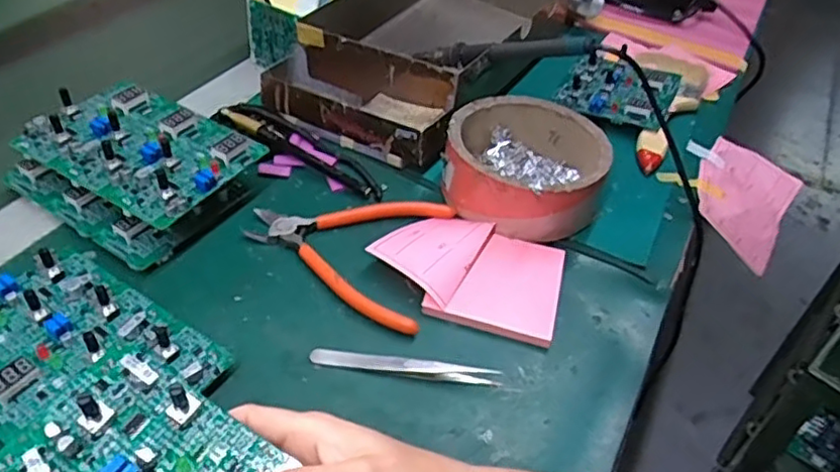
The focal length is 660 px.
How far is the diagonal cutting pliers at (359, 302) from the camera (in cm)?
47.1
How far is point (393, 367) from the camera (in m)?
0.392
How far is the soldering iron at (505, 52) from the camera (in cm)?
55.1
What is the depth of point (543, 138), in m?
0.485
